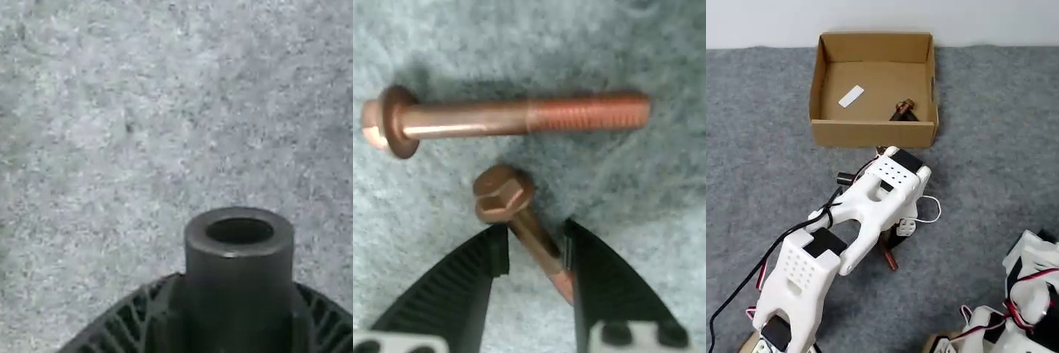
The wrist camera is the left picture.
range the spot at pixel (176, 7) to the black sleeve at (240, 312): 22 centimeters
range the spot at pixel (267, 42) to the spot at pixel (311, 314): 20 centimeters
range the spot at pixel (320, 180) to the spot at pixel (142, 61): 10 centimeters
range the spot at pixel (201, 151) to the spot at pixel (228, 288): 18 centimeters
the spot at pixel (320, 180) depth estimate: 27 centimeters
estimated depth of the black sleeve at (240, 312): 11 centimeters
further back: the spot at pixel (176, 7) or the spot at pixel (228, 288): the spot at pixel (176, 7)
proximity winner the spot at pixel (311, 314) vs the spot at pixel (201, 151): the spot at pixel (311, 314)
